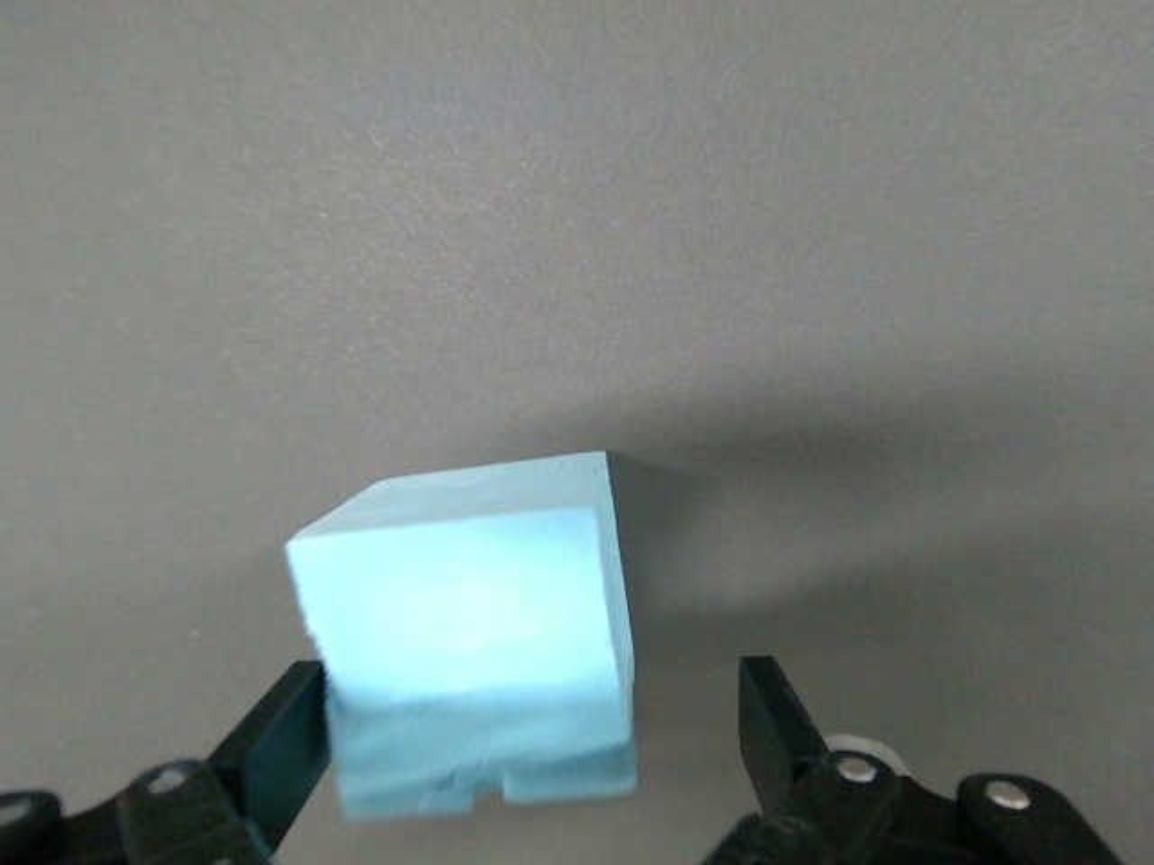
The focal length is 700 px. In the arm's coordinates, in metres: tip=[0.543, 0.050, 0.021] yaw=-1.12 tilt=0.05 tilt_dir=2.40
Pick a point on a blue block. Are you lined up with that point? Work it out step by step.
Blue block: pixel (462, 593)
Where the gripper would land: (538, 704)
Error right in the picture ≈ -0.009 m
Error up in the picture ≈ 0.038 m
Picture right, in the arm's axes = (cos(yaw), sin(yaw)) = (cos(-1.12), sin(-1.12)) = (0.436, -0.900)
Picture up, in the arm's axes = (-sin(yaw), cos(yaw)) = (0.900, 0.436)
Move = error right · picture right + error up · picture up = -0.009 · (0.436, -0.900) + 0.038 · (0.900, 0.436) = (0.030, 0.025) m
Target = tip + move = (0.543, 0.050) + (0.030, 0.025) = (0.573, 0.075) m
Length of the move = √(0.030² + 0.025²) = 0.039 m
Lined up (within 0.02 m)? 0.039 ≥ 0.02, so no
